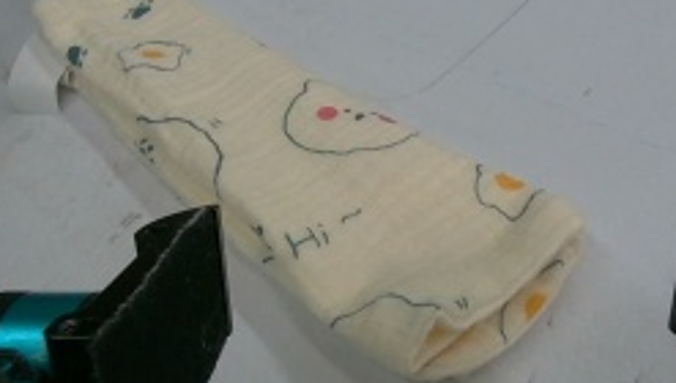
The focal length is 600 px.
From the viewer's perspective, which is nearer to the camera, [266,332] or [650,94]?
[266,332]

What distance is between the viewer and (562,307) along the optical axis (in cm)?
17.1

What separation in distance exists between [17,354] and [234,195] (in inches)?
4.91

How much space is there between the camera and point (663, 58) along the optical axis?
0.735 ft

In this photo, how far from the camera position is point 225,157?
0.209 metres

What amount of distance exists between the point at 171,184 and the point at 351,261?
100 mm

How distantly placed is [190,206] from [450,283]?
0.381 feet

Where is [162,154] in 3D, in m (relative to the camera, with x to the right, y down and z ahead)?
(-0.067, -0.014, 0.237)

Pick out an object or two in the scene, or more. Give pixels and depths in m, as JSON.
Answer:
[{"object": "folded cream cotton cloth", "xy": [332, 233], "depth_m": 0.181}]

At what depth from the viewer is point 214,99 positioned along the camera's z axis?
23.9 cm

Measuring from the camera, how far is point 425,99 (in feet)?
0.798

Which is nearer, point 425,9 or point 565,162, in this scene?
point 565,162

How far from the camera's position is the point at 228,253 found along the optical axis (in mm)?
217

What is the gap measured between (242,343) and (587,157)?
133 millimetres

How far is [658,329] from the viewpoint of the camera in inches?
6.25

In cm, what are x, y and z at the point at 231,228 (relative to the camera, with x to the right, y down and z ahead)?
(-3.6, 1.3, 20.7)

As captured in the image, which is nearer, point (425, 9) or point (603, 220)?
point (603, 220)

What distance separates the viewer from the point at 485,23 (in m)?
0.265
